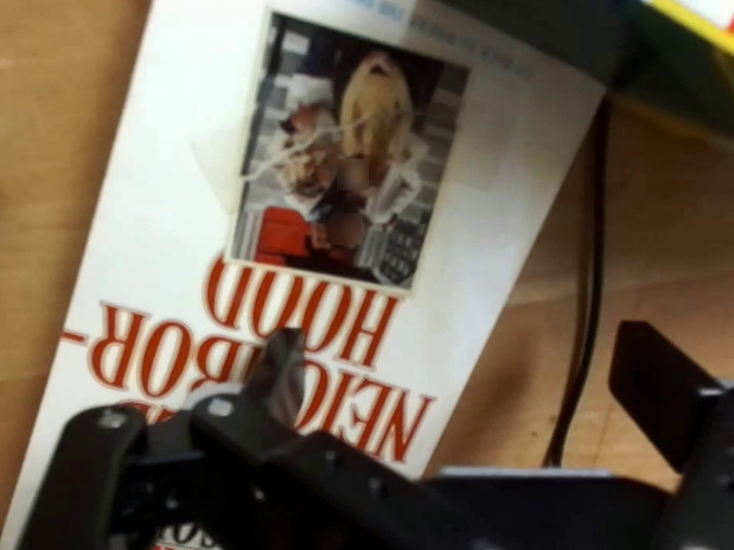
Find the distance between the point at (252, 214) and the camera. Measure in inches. 6.0
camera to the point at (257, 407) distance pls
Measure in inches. 4.4
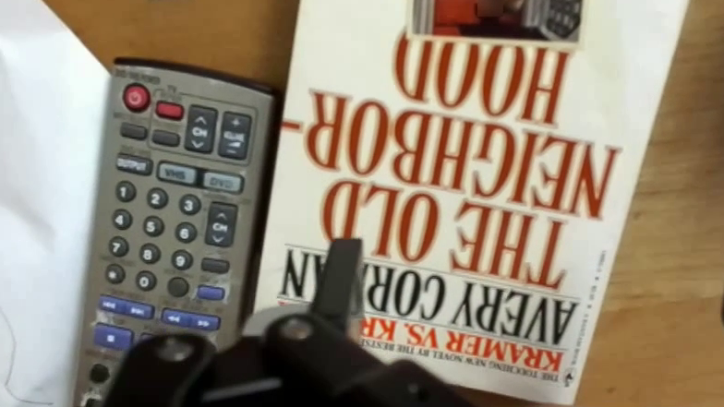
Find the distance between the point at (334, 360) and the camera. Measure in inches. 4.2
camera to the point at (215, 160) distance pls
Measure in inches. 8.4
